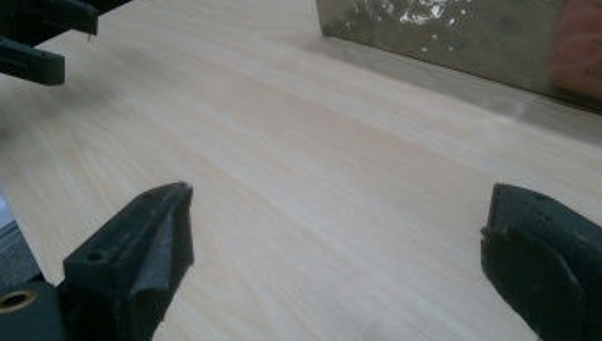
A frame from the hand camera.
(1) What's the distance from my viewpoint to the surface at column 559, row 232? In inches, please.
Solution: 2.8 in
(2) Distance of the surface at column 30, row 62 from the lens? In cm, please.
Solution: 25.9 cm
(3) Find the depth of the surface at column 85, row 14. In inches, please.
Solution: 12.8 in
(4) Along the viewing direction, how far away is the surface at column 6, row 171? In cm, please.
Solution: 28.5 cm
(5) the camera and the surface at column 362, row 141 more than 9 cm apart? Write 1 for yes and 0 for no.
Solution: 1
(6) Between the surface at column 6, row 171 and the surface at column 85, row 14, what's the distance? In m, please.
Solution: 0.144 m
